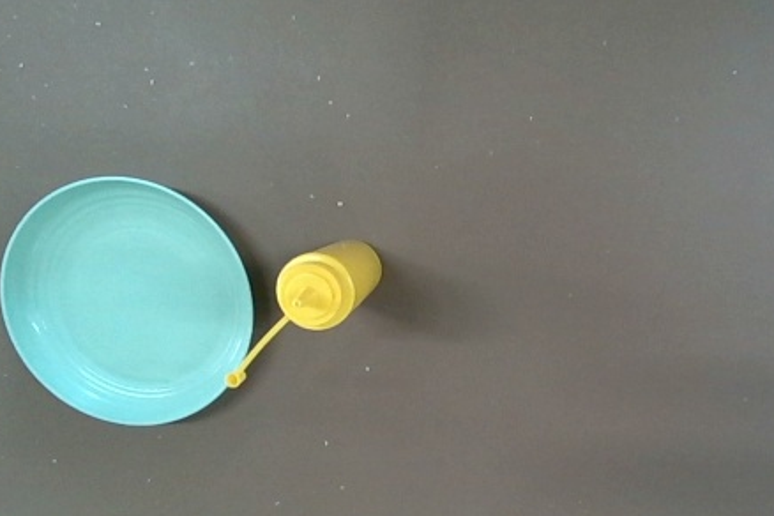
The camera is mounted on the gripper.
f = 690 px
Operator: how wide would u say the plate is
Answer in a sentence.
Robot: I'd estimate 19.3 centimeters.
